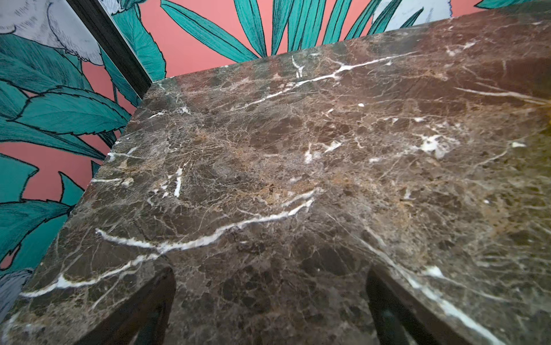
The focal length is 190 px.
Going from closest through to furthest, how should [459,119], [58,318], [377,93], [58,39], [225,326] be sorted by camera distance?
[225,326] → [58,318] → [459,119] → [377,93] → [58,39]

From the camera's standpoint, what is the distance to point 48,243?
0.24 m

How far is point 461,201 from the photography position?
0.493ft

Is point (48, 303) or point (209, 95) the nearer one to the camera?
point (48, 303)

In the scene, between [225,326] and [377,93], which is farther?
[377,93]

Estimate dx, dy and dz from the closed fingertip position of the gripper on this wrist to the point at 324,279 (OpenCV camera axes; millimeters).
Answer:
(39, 24, 44)

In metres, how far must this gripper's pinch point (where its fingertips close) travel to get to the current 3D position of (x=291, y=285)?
0.06

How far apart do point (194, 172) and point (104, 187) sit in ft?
0.38

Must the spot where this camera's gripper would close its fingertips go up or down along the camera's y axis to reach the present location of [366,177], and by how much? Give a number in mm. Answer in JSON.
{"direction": "up", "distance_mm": 43}

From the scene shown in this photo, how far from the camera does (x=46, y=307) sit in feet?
0.53

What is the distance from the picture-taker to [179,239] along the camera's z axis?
0.18 meters

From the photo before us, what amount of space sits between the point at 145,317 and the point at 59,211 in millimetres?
300

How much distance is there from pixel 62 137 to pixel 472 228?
0.47 m

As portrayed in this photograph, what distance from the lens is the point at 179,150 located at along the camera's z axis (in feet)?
0.82

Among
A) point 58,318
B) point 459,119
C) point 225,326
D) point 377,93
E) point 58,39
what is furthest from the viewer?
point 58,39

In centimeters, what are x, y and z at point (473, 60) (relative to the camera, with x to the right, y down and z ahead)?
(25.4, -12.6, 24.1)

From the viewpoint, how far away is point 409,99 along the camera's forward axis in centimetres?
22.4

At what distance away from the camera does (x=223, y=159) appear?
22.5cm

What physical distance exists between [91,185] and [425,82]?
0.43m

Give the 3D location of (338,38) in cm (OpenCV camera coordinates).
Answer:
(12.8, -23.1, 36.8)

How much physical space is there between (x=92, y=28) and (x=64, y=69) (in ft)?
0.31

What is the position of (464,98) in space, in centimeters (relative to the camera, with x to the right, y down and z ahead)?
(20.9, -7.0, 20.9)

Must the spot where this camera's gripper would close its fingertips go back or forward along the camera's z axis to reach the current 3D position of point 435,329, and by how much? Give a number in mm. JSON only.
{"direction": "back", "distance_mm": 34}

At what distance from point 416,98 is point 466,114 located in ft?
0.16

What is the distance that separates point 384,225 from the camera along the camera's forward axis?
5.96 inches

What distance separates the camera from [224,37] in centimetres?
36.4

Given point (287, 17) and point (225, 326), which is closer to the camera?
point (225, 326)
